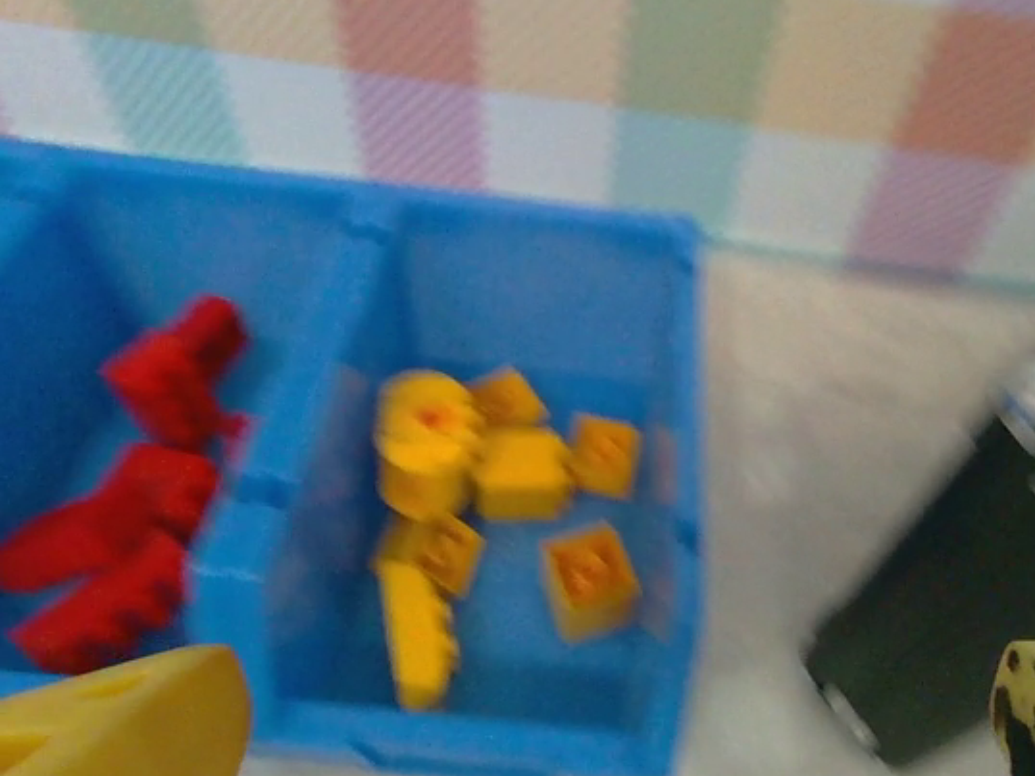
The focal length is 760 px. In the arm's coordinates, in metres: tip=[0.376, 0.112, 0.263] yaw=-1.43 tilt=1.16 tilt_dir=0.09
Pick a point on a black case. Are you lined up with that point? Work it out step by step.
Black case: pixel (982, 590)
Spot straight below the gripper: below the picture
Error right in the picture ≈ 0.116 m
Error up in the picture ≈ 0.063 m
Picture right, in the arm's axes = (cos(yaw), sin(yaw)) = (cos(-1.43), sin(-1.43)) = (0.140, -0.990)
Picture up, in the arm's axes = (-sin(yaw), cos(yaw)) = (0.990, 0.140)
Move = error right · picture right + error up · picture up = 0.116 · (0.140, -0.990) + 0.063 · (0.990, 0.140) = (0.079, -0.106) m
Goal = tip + move = (0.376, 0.112) + (0.079, -0.106) = (0.455, 0.006) m
Distance to move = √(0.079² + (-0.106)²) = 0.132 m
Lined up (within 0.02 m)? 0.132 ≥ 0.02, so no
